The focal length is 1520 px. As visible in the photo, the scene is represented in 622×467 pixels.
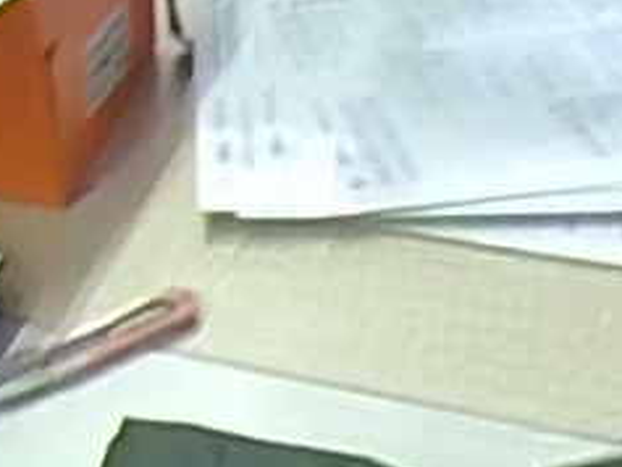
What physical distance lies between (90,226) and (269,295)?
0.091m

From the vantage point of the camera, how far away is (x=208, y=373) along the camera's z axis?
24.26 inches

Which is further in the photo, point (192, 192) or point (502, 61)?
point (502, 61)

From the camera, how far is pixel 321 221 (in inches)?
27.00

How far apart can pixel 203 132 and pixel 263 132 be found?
0.096ft

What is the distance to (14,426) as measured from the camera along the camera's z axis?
23.13 inches

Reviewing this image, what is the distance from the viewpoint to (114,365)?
2.005 feet

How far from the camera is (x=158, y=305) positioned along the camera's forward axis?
0.632 m

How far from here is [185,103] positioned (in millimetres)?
740

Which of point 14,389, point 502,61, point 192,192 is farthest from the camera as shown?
point 502,61

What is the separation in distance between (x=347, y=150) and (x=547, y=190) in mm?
94

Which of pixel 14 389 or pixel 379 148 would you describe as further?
pixel 379 148

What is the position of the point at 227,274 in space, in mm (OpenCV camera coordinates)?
(-36, 18, 660)

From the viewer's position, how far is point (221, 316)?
2.088 feet

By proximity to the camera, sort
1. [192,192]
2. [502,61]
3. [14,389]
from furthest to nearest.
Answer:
[502,61] > [192,192] > [14,389]

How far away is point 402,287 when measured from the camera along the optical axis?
2.181 feet

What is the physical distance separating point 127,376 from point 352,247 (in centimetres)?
12.7

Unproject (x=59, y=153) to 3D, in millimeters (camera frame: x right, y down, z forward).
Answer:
(-114, -36, 682)

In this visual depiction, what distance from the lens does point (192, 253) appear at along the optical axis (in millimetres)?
665

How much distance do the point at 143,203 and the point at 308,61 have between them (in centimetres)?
14.1

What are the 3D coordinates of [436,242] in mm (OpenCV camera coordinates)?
(56, 4, 682)

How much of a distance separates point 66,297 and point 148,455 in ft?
0.508

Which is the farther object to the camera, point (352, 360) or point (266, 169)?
point (266, 169)
